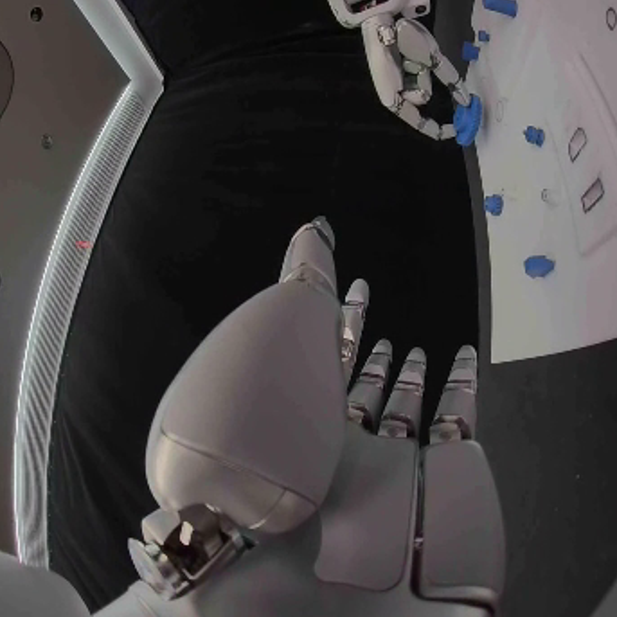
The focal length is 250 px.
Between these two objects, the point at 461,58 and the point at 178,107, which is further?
the point at 178,107

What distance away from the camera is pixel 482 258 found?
29.0cm

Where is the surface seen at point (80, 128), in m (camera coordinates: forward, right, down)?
(0.863, -1.311, -0.793)

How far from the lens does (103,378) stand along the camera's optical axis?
875mm

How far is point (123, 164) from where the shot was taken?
1.133 metres

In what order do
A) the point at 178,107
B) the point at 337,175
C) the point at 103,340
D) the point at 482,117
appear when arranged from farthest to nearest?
the point at 178,107, the point at 103,340, the point at 337,175, the point at 482,117

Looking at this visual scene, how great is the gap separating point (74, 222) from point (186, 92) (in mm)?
914

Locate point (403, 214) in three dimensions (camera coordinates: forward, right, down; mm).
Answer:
(671, 282, -212)

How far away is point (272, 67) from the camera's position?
37.71 inches

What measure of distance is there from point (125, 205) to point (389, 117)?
133.6 cm

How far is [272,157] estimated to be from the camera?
84.2 cm

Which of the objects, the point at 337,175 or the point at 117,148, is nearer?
the point at 337,175

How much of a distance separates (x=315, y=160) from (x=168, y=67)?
4.546 ft

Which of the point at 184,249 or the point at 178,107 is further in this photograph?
the point at 178,107

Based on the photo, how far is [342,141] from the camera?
0.777 metres

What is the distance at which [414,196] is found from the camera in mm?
671

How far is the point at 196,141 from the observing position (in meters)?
0.987

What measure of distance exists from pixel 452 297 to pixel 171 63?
6.253ft

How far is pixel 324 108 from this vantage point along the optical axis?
2.706 feet

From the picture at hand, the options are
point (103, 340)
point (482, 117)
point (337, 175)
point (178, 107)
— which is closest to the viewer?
point (482, 117)

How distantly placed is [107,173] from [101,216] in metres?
0.217

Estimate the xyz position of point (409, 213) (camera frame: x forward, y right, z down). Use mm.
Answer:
(667, 298, -216)

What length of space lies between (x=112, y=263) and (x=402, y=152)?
53.36 inches
